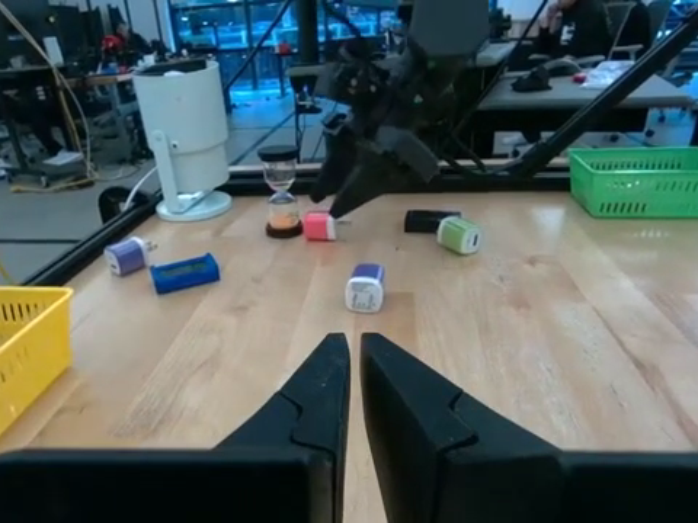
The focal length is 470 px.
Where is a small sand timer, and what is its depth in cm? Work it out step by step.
Pixel: (278, 154)
Opposite edges: (277, 145), (282, 237)
Span in pixels = √((282 − 277)² + (237 − 145)²) = 92 px
Physical span ≈ 10.2 cm
Distance = focal length × physical span / span in pixels = 470 × 10.2 / 92 = 52.1 cm
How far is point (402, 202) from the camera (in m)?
0.621
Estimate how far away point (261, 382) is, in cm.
32.0
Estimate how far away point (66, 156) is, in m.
3.800
